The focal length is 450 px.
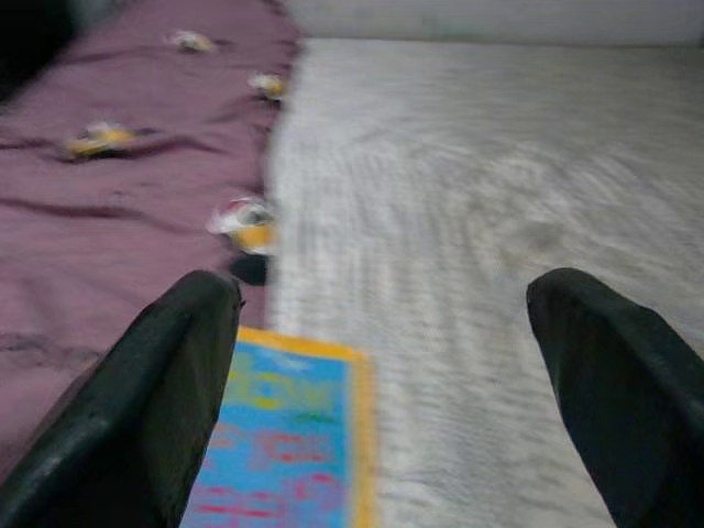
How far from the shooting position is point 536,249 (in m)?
0.509

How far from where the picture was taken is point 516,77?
40.24 inches

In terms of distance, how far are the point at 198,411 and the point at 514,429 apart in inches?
12.16

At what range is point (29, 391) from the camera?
279 millimetres

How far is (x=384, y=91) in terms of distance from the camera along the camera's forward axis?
2.977ft

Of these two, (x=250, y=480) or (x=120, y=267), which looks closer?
(x=250, y=480)

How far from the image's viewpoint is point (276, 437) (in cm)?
30.1

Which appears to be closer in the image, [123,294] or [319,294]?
[123,294]

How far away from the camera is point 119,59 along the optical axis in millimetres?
900

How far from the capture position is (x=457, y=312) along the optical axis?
16.65 inches

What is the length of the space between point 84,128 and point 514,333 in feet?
2.159

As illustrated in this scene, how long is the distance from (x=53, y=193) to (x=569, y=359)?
0.589 m

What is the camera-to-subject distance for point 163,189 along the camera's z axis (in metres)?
0.530

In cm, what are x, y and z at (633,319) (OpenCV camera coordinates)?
(4.6, 1.0, 7.3)

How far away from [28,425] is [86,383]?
275mm

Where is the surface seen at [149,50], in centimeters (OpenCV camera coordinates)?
(-42.3, -43.7, 93.4)

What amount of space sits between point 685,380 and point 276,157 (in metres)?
0.643

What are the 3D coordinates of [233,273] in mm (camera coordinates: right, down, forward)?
(-113, 13, 430)

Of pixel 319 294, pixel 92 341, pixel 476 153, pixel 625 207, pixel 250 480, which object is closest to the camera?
pixel 250 480

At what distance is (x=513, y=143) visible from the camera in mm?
735

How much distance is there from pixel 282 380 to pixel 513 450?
0.174 metres

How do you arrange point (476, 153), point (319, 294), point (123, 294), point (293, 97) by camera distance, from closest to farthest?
point (123, 294) → point (319, 294) → point (476, 153) → point (293, 97)

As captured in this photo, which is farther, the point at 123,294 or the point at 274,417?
the point at 123,294
